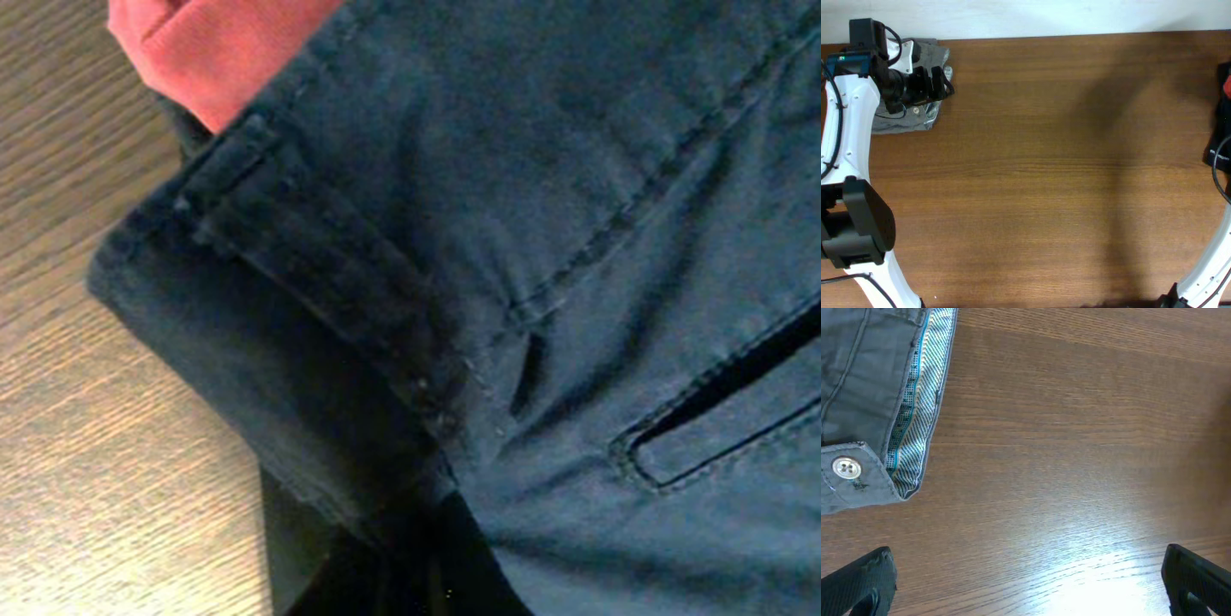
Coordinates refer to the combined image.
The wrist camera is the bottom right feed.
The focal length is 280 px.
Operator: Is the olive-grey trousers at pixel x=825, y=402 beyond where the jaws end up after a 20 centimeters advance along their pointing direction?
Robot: no
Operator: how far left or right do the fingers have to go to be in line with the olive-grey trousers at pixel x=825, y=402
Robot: left: 12.2 centimeters
